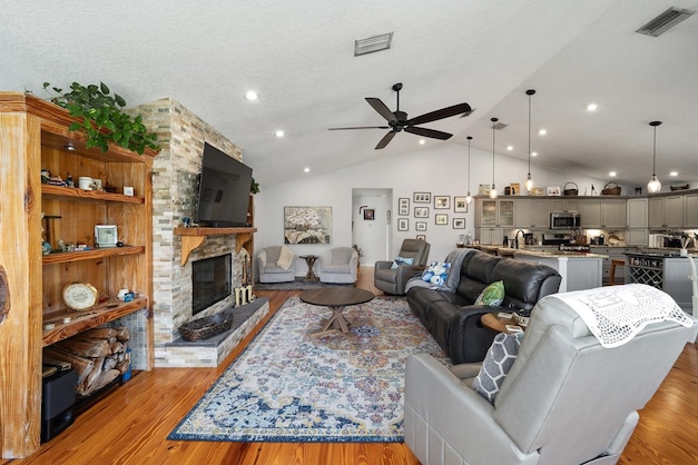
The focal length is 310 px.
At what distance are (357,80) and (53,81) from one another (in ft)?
7.94

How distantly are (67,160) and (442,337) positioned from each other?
3468 mm

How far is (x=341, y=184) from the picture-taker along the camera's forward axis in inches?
312

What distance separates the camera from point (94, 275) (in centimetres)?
267

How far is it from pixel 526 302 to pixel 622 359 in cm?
189

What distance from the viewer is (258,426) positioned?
201 cm

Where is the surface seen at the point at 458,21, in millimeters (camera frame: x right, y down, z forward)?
(880, -1703, 2533)

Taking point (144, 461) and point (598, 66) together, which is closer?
point (144, 461)

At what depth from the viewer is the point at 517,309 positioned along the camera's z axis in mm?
2795

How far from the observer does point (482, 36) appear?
288 cm

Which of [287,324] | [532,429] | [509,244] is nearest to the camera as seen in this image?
[532,429]

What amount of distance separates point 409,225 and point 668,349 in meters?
6.94

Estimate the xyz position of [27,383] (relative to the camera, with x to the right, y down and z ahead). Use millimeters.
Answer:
(-1806, 846, 1774)

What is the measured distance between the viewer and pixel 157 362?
2879 millimetres

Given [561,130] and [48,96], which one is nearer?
[48,96]

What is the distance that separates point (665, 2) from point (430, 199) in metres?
5.49

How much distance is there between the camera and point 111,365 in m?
2.43

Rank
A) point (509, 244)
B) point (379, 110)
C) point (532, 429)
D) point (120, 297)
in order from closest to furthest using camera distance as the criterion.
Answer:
point (532, 429) → point (120, 297) → point (379, 110) → point (509, 244)

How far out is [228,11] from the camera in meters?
1.86

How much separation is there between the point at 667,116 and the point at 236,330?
6544mm

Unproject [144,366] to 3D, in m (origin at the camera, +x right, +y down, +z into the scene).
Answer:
(-1.82, 1.19, 2.81)

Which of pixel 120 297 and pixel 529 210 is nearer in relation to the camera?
pixel 120 297

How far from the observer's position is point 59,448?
1.82m
